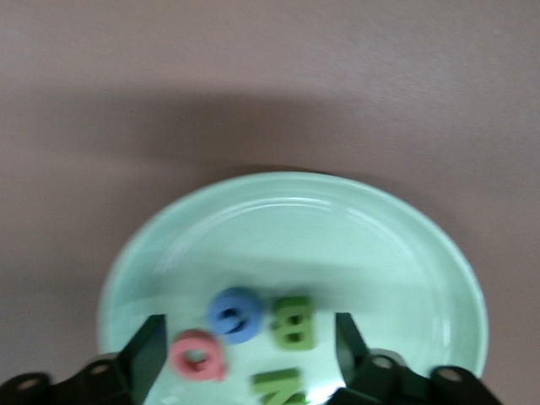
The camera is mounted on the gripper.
fingers to the red round letter at 200,355 forward along the tool axis (mm) = 31
gripper-frame offset to the pale mint plate at 397,245 (mm; use signs: + is right and up and forward) = (+75, +38, +7)
side shift to align with the red round letter at 200,355 (mm; positive means right) = -33
the red round letter at 200,355 up/down offset (gripper frame) (mm; positive means up) = -37
